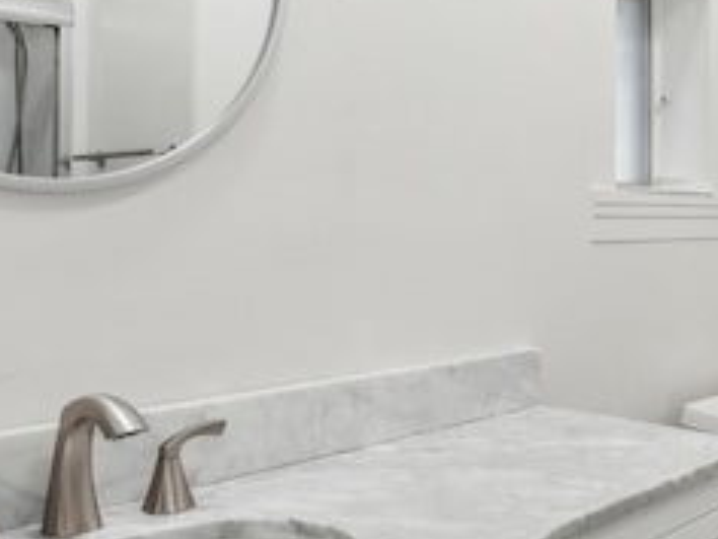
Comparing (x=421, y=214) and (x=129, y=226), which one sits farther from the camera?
(x=421, y=214)

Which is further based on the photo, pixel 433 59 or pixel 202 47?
pixel 433 59

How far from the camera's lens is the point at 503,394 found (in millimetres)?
1559

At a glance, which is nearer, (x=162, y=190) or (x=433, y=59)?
(x=162, y=190)

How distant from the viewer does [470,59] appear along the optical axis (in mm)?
1538

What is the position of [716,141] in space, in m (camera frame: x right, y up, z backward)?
(0.90, 0.33, -2.08)

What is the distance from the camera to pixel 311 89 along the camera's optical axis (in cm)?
135

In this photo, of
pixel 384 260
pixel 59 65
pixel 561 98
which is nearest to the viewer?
pixel 59 65

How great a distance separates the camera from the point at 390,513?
3.45 feet

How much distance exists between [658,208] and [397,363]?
0.81 meters

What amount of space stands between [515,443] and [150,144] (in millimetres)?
668

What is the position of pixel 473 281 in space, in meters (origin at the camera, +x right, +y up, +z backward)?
(0.21, -0.02, -1.56)

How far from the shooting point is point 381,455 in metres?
1.33

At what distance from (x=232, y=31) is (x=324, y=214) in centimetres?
29

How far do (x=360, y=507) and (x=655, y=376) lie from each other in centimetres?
106

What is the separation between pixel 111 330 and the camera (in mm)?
1185

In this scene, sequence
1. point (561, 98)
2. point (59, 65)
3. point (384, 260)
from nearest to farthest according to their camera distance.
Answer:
1. point (59, 65)
2. point (384, 260)
3. point (561, 98)

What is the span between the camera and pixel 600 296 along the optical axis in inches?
70.4

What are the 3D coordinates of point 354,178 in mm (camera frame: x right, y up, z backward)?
(2, 143, -1399)

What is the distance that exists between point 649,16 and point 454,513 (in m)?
1.63

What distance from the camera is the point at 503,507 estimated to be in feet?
3.43

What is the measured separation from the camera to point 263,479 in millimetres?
1241

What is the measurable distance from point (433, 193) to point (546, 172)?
0.99ft
